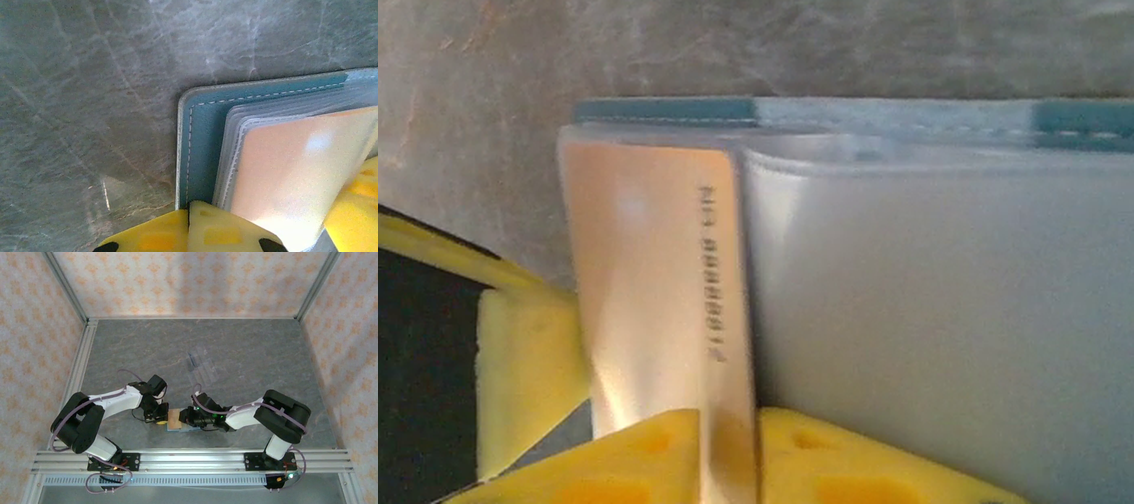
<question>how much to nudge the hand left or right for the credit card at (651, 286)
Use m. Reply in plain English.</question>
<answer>About 0.013 m left, I think.</answer>
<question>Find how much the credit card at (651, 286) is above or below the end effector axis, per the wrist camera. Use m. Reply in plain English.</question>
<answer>Estimate: 0.014 m up.</answer>
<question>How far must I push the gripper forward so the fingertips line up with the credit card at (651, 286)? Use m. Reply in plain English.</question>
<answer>That'd be 0.019 m.</answer>
